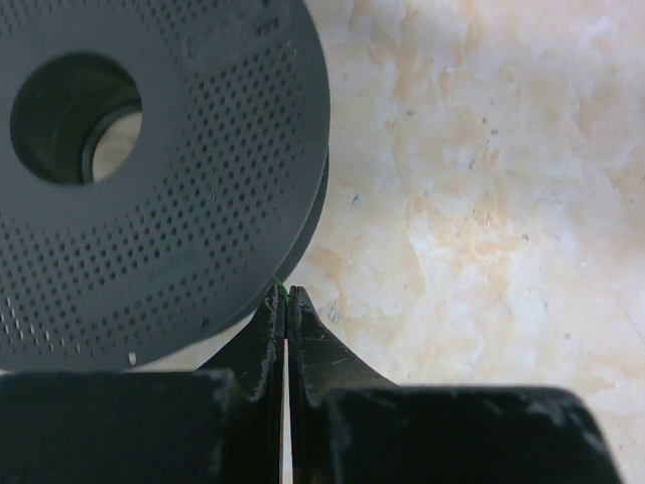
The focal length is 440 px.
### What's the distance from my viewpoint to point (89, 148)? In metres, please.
0.221 metres

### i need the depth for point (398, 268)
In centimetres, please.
22.0 centimetres

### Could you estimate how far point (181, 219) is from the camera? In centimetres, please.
15.6 centimetres

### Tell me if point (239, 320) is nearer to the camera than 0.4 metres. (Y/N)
Y

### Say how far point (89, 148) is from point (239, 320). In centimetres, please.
13.6 centimetres

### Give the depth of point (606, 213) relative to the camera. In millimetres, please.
222 millimetres

